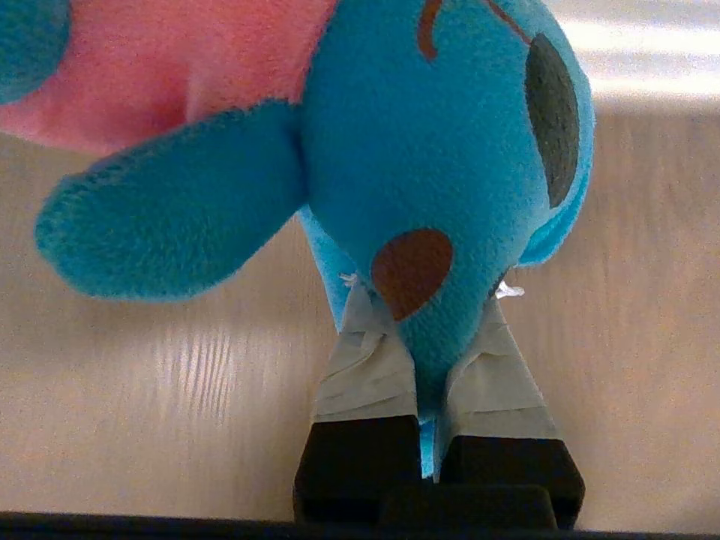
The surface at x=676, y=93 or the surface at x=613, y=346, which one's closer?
the surface at x=676, y=93
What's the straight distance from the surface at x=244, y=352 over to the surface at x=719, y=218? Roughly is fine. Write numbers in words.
seventy centimetres
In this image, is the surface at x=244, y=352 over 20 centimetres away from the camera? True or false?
true
